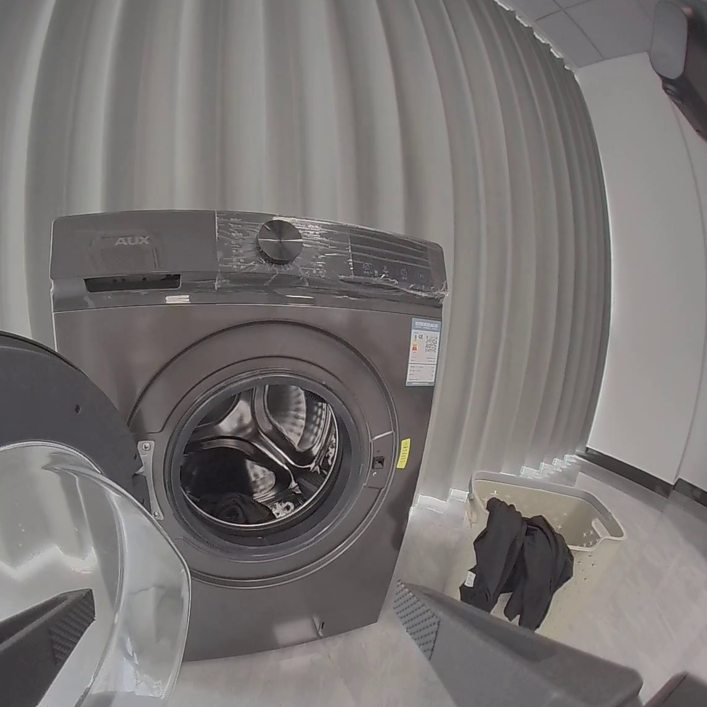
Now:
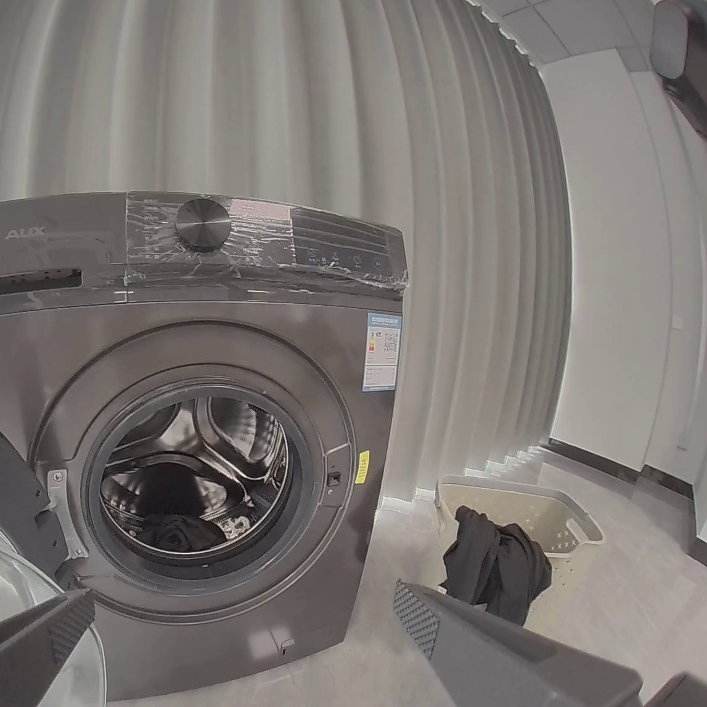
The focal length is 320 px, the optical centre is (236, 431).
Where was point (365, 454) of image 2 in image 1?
[407, 442]
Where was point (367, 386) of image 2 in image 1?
[410, 381]
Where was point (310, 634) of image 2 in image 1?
[346, 613]
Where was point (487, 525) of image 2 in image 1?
[515, 515]
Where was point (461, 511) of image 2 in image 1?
[492, 502]
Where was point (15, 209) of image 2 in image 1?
[122, 219]
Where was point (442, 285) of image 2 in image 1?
[481, 290]
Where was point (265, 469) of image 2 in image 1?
[312, 458]
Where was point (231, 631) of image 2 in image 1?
[278, 599]
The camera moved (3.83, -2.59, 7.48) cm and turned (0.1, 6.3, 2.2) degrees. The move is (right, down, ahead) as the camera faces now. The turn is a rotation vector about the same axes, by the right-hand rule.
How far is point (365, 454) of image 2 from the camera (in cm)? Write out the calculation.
Same point in image 1: (407, 442)
Lens distortion: too large to triangulate
Estimated depth ≈ 46.9 cm
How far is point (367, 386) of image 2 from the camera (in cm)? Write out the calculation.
Same point in image 1: (410, 381)
Lens distortion: too large to triangulate
Estimated depth ≈ 43.2 cm
